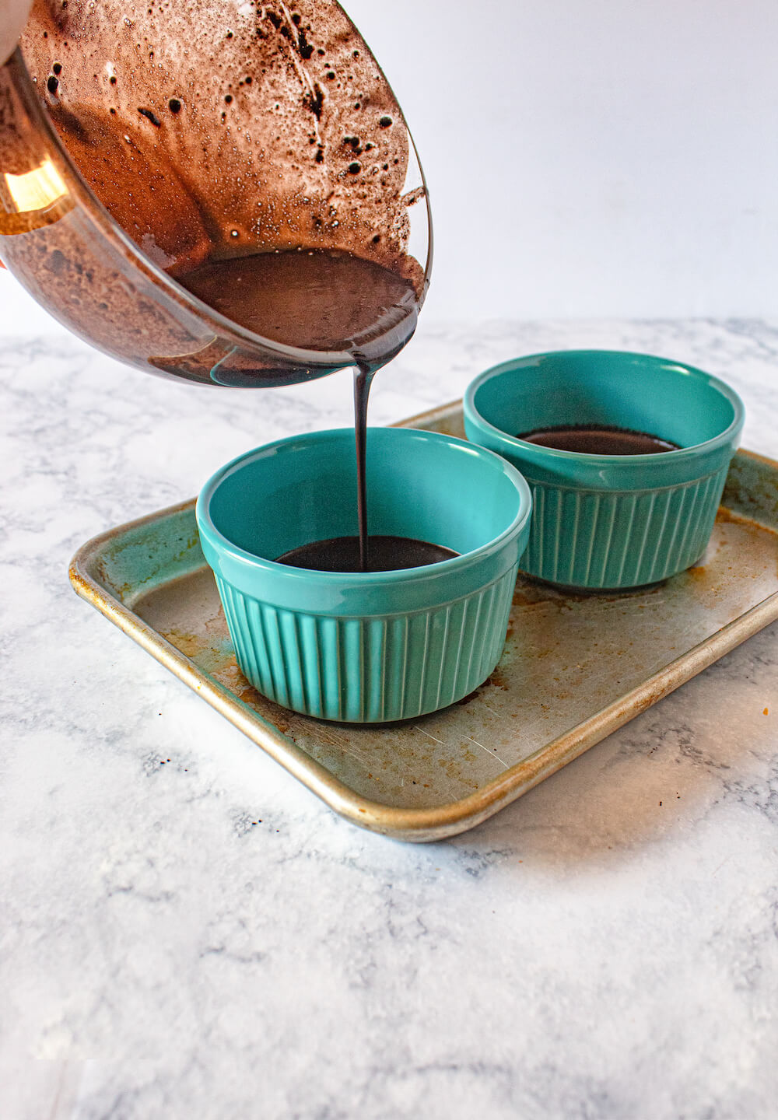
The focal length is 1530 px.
Between point column 219, row 60 and the ramekin rim at column 363, row 577, the nearer to the camera turns out to be the ramekin rim at column 363, row 577.
The teal ramekin at column 366, row 611 sits 453 millimetres from the camera.
The estimated depth of point column 418, row 701 from the camera is 478 millimetres.
The distance between the lens and point column 734, row 805 is 458 millimetres.
Point column 674, row 778 lies at roughly 467 millimetres from the camera.
